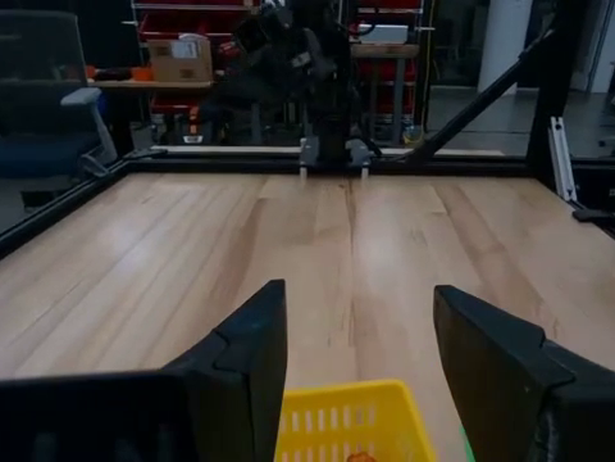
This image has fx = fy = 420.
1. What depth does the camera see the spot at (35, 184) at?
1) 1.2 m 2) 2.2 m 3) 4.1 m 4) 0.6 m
2
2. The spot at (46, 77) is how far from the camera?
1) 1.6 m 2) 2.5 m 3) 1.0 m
2
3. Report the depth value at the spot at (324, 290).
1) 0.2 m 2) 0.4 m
2
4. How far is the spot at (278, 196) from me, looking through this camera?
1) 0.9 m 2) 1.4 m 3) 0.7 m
3
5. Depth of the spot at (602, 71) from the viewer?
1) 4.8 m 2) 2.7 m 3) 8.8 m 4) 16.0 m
1
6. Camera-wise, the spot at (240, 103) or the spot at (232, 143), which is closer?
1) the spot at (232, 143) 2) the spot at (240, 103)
2
